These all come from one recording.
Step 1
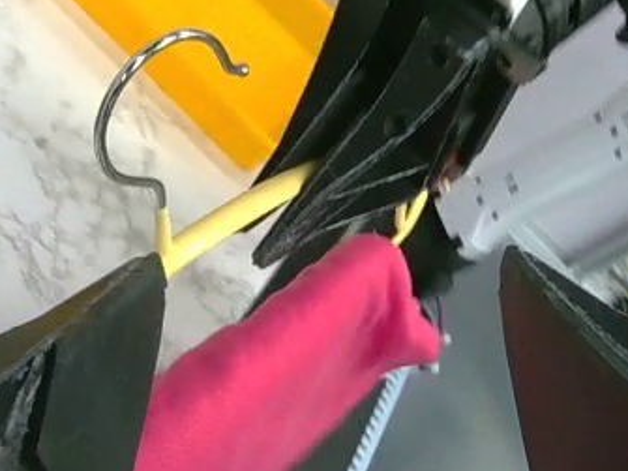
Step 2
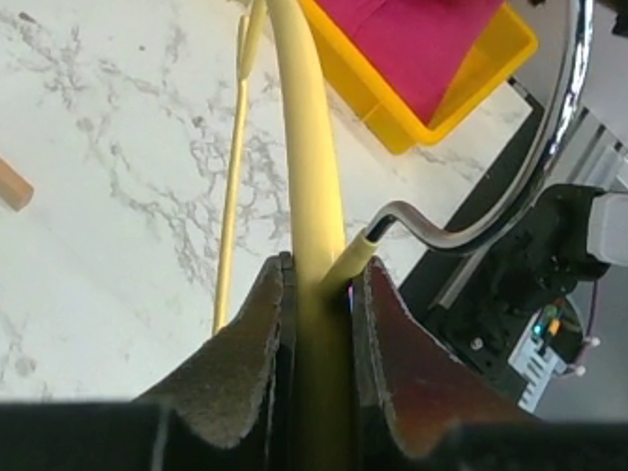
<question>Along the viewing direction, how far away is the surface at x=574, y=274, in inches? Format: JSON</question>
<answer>{"answer_in": 25.5}</answer>
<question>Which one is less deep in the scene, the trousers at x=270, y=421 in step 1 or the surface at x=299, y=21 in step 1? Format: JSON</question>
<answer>{"answer": "trousers at x=270, y=421 in step 1"}</answer>
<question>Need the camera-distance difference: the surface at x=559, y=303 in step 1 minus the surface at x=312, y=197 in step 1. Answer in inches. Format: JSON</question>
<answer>{"answer_in": -6.8}</answer>
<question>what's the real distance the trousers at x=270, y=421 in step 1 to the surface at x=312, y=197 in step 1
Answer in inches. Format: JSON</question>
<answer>{"answer_in": 4.9}</answer>
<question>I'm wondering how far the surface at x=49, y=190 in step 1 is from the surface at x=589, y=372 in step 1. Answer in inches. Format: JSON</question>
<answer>{"answer_in": 22.7}</answer>
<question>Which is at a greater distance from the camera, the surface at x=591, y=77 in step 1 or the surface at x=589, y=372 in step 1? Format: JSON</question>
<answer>{"answer": "surface at x=591, y=77 in step 1"}</answer>
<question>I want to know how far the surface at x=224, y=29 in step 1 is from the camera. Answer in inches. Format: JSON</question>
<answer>{"answer_in": 32.4}</answer>
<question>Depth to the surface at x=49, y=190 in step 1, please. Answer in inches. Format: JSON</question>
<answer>{"answer_in": 24.1}</answer>
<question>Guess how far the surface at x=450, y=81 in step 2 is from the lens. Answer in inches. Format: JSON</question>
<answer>{"answer_in": 28.9}</answer>
